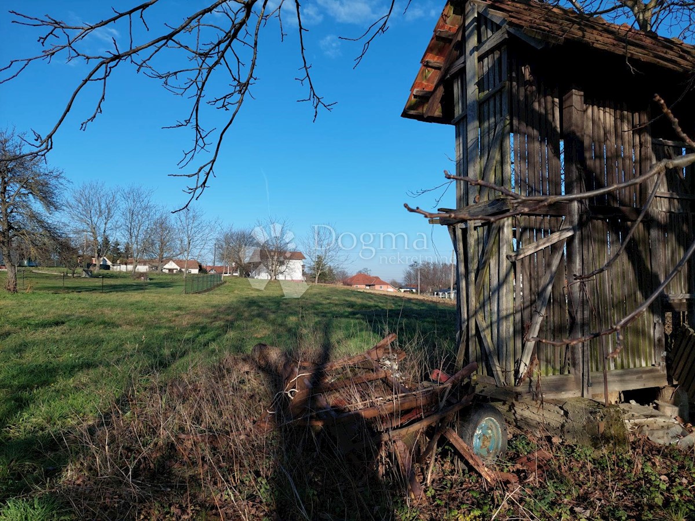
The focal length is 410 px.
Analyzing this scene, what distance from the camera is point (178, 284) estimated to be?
147 feet

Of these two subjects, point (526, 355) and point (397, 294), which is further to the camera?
point (397, 294)

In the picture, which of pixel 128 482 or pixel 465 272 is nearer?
pixel 128 482

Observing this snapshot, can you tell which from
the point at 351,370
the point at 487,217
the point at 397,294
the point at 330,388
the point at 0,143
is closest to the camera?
the point at 487,217

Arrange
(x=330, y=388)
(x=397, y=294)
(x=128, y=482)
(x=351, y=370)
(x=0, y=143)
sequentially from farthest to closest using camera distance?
(x=397, y=294) → (x=0, y=143) → (x=351, y=370) → (x=330, y=388) → (x=128, y=482)

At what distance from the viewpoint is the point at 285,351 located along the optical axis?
293 inches

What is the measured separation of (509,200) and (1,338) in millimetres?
13644

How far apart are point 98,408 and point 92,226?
57.0 meters

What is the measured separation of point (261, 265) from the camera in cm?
6281

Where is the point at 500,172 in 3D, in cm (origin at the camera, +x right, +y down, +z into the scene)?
(217, -125, 590)

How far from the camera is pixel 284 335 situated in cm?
1230

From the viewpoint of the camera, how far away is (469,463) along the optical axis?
446 cm

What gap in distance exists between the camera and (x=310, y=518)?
3791 mm

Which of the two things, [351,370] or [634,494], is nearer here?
[634,494]

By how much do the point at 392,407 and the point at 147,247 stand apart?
6234cm

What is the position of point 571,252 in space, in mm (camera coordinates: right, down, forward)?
(3119, -109, 5781)

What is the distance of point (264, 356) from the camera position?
7.04 meters

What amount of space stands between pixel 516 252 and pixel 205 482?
4676 millimetres

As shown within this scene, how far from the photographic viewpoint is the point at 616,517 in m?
3.89

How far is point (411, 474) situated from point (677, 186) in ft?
21.4

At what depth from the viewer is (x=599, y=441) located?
4945 mm

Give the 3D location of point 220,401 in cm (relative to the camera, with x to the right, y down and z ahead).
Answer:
(-161, 180, 529)

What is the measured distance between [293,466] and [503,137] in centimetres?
503
